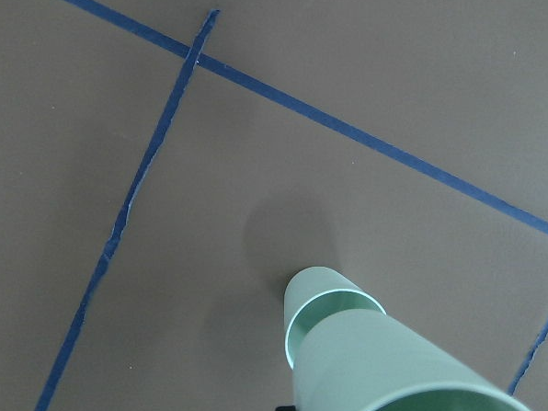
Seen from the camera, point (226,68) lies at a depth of 34 cm.
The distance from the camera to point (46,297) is 35 cm.
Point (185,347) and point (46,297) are 12 cm apart.
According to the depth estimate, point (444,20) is 34 cm from the camera.
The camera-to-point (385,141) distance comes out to 36 cm.
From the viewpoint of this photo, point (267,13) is 33 cm away.
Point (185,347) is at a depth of 37 cm.
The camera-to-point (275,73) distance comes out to 34 cm.
